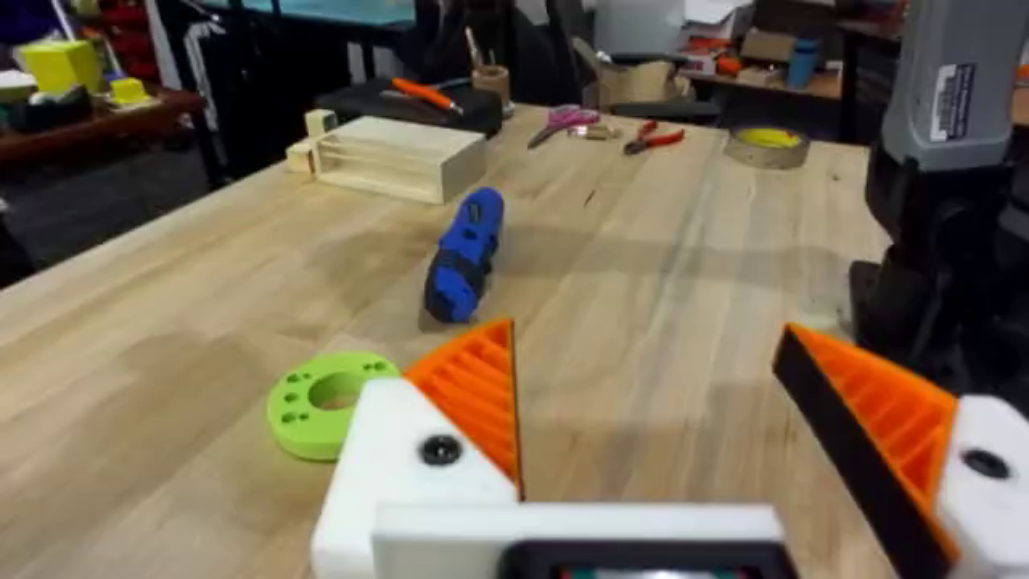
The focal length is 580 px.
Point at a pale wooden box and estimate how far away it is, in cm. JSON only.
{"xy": [380, 155], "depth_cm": 70.7}
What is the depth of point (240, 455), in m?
0.366
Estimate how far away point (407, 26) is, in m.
1.771
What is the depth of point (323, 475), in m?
0.354
